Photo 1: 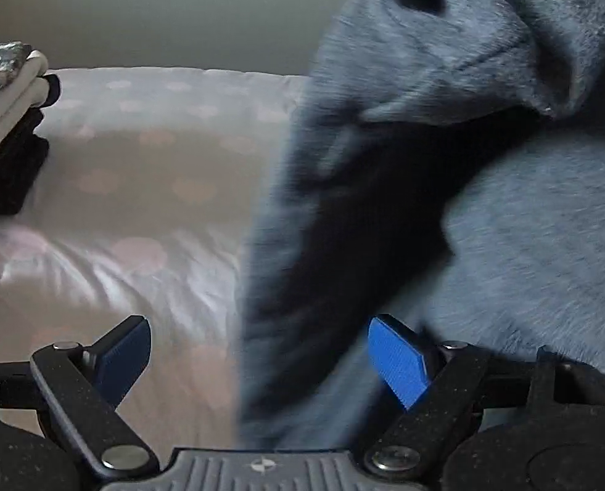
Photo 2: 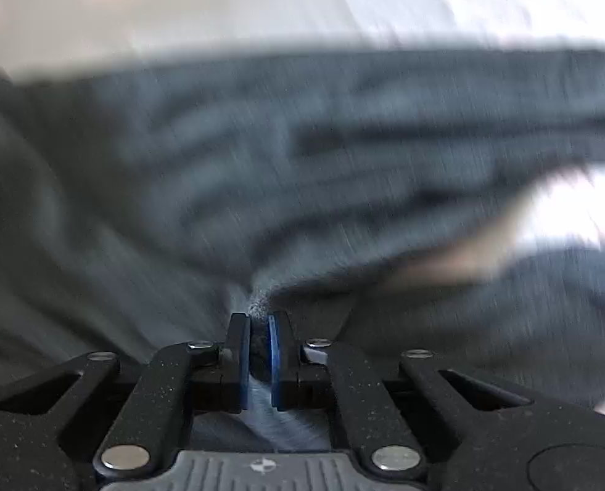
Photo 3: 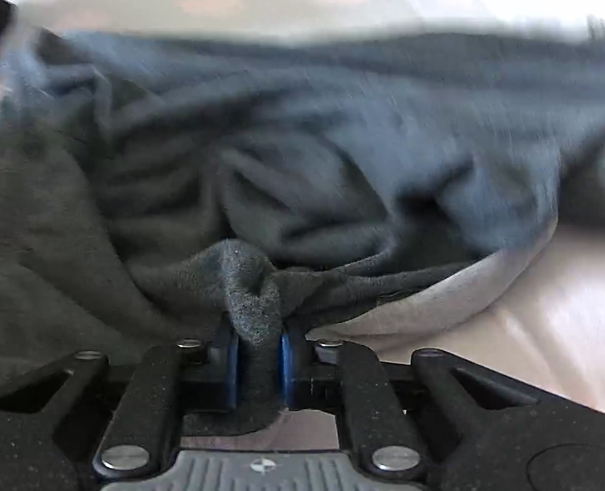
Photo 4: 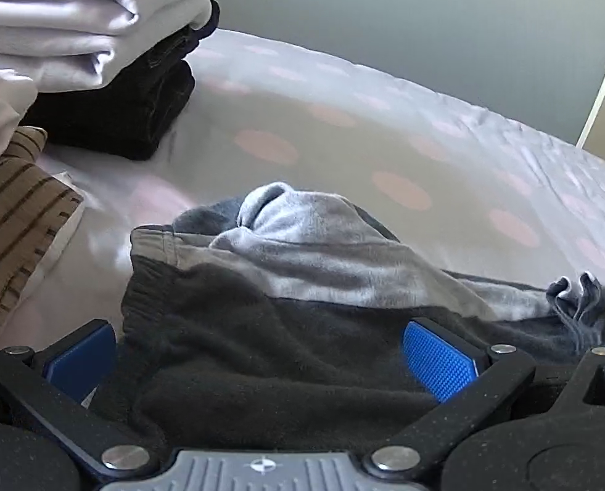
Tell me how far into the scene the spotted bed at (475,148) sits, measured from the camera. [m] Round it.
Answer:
0.7 metres
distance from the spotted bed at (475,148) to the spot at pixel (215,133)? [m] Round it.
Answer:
0.5 metres
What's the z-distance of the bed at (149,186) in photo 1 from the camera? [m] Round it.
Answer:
0.7 metres
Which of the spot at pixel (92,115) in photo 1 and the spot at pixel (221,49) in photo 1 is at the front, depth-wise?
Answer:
the spot at pixel (92,115) in photo 1
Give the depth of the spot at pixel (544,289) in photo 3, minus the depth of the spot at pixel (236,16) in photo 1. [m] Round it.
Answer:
-1.6 metres
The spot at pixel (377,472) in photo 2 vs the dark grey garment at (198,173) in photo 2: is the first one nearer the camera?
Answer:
yes
